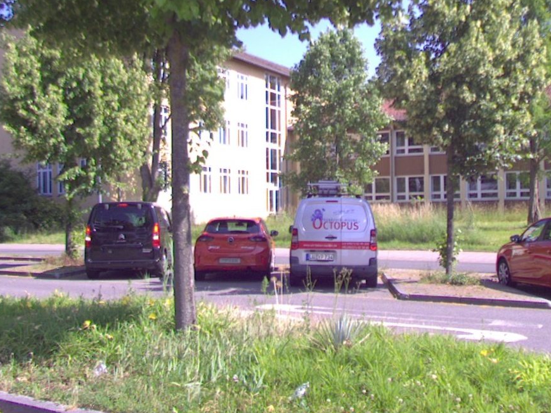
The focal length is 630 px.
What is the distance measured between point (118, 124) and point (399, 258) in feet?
29.6

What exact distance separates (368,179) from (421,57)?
29.0 m

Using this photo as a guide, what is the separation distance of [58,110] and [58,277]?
466cm

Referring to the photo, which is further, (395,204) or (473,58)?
(395,204)

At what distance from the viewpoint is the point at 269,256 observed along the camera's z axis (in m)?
13.8

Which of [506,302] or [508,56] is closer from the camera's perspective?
[506,302]

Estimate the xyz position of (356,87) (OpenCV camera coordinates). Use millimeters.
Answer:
(4780, -6836, 36964)

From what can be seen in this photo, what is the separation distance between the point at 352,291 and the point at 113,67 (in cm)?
1026

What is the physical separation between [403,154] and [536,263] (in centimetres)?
4139

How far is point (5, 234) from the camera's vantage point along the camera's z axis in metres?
31.8

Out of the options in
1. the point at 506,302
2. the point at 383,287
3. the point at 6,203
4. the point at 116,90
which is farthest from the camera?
the point at 6,203

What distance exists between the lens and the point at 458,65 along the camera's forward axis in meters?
10.9

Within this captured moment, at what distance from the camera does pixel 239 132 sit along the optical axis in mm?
48312

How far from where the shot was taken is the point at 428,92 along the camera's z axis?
10.8 meters

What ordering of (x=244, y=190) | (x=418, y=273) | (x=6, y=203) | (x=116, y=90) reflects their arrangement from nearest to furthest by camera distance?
(x=418, y=273) < (x=116, y=90) < (x=6, y=203) < (x=244, y=190)

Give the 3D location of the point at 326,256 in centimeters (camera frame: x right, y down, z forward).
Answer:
(100, 94, 1219)

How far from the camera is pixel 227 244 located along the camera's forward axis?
537 inches

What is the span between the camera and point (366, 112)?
36.5m

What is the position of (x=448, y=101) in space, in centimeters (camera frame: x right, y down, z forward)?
(305, -179, 1090)

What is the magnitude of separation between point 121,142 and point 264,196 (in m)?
33.1

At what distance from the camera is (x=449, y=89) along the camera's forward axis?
35.6ft

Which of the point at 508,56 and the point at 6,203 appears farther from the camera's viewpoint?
the point at 6,203

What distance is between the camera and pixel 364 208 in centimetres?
1220
